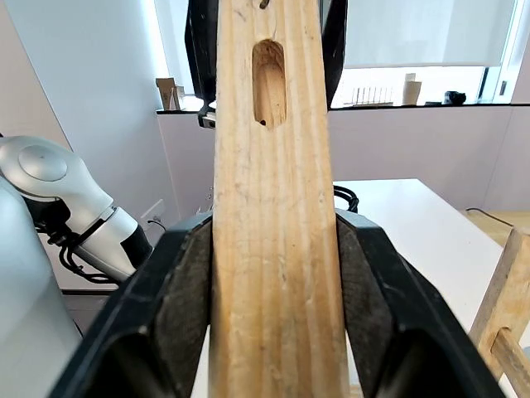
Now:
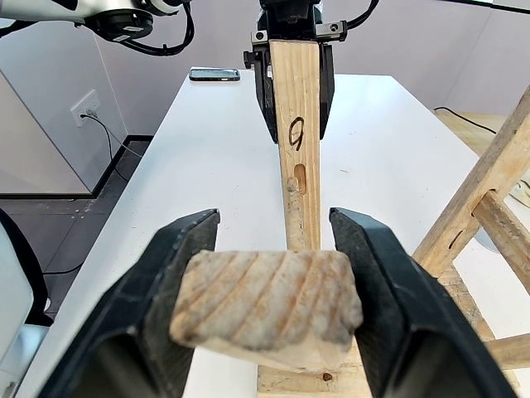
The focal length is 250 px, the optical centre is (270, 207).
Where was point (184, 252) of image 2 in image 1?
on the gripper
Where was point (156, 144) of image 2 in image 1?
hidden
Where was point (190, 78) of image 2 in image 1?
hidden
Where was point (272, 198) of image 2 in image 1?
hidden
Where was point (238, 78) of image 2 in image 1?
hidden
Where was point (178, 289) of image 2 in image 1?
on the gripper
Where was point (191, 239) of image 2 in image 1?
on the gripper
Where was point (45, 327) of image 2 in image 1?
out of view
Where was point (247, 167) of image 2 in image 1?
hidden
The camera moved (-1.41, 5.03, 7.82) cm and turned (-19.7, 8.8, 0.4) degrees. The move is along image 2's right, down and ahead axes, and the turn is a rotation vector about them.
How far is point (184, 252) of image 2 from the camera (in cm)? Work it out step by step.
Same point in image 1: it moves with the camera, so can't triangulate
Estimated depth ≈ 6.9 cm
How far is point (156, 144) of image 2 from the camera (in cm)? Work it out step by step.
Same point in image 1: hidden, so can't triangulate
Estimated depth ≈ 51.6 cm
